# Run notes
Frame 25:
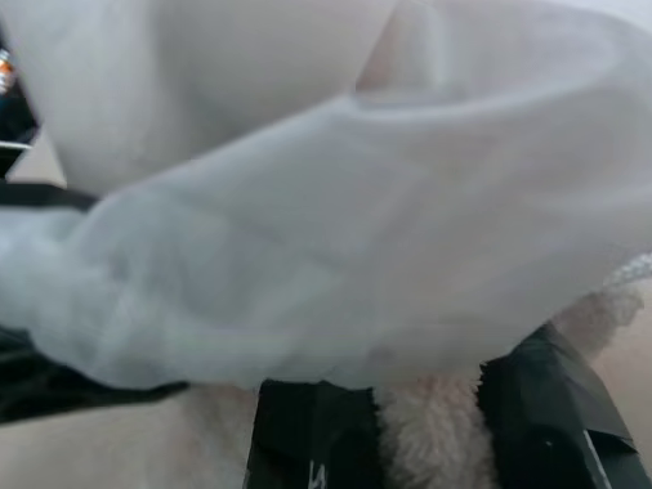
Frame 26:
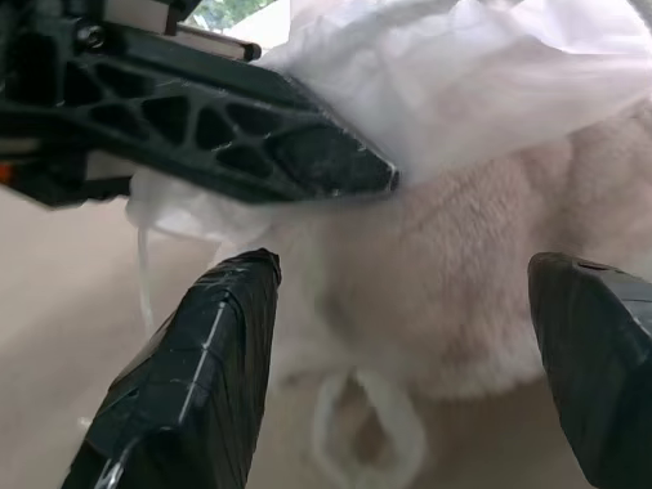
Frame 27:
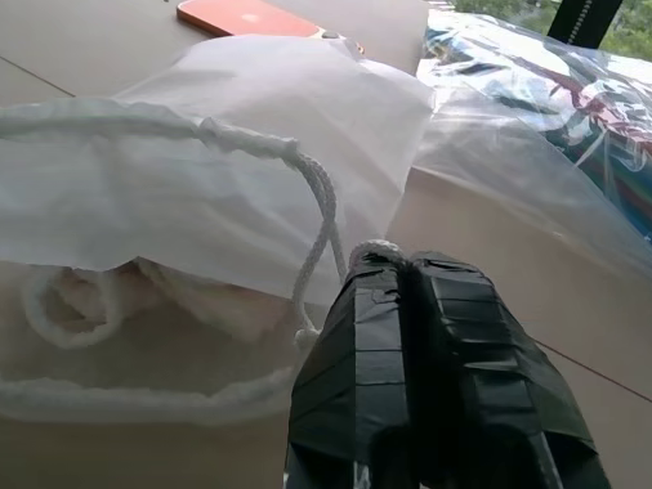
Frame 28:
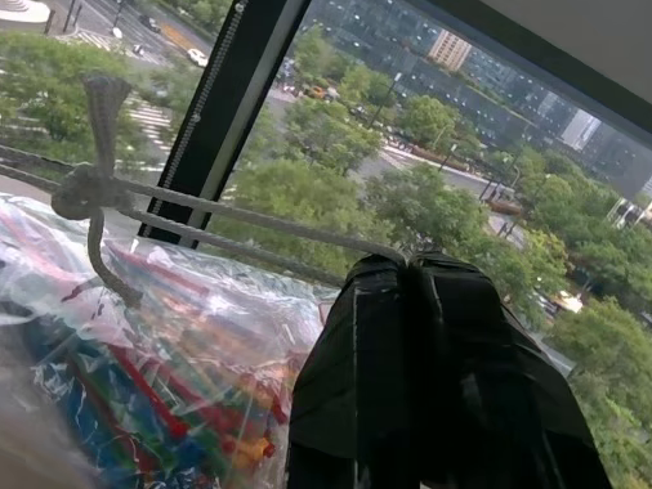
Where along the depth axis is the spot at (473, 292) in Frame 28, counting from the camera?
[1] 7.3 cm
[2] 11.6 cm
1
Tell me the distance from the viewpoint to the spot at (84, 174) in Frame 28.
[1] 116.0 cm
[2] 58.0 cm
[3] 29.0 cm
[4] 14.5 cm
4
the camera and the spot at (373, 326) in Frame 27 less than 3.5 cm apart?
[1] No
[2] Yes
1
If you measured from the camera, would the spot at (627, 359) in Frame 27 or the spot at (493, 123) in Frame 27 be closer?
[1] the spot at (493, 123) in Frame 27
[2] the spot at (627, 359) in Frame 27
2
